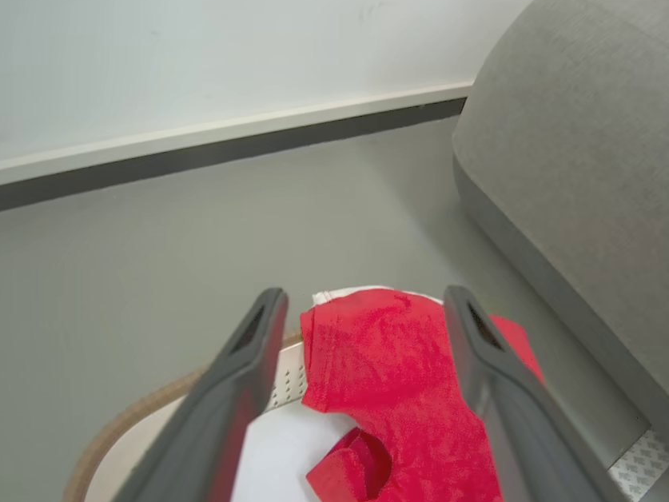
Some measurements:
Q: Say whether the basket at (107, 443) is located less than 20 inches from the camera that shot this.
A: yes
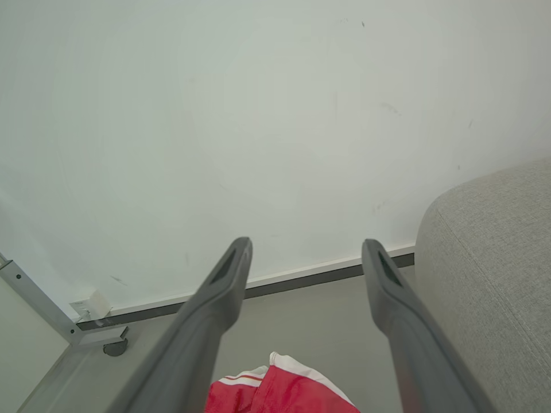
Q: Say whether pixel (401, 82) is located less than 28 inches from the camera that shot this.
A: yes
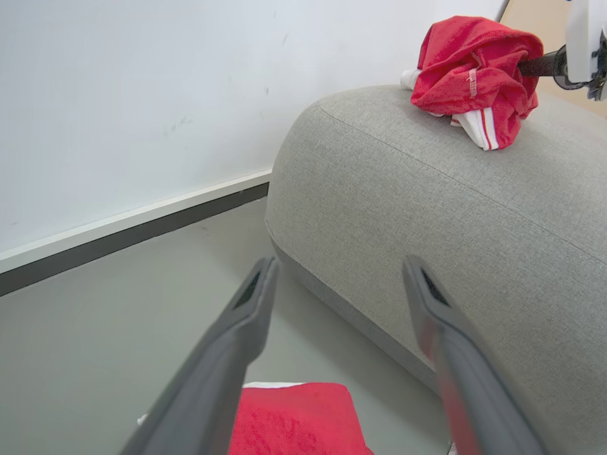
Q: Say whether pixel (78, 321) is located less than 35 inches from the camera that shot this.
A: yes
